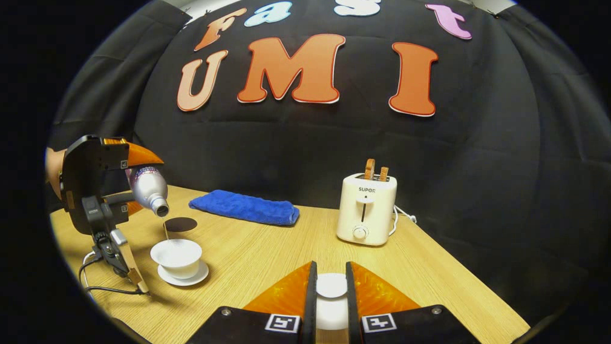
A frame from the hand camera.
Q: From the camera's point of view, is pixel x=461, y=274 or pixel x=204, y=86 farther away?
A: pixel x=204, y=86
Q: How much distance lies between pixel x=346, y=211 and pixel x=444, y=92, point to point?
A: 54.2 cm
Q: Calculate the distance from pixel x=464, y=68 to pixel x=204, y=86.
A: 101.4 cm
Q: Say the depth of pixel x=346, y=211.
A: 41.9 cm
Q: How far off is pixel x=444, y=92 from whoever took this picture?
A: 46.5 cm
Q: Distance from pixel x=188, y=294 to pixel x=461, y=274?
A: 47.4 cm
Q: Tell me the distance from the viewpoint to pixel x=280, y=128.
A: 62.9 cm
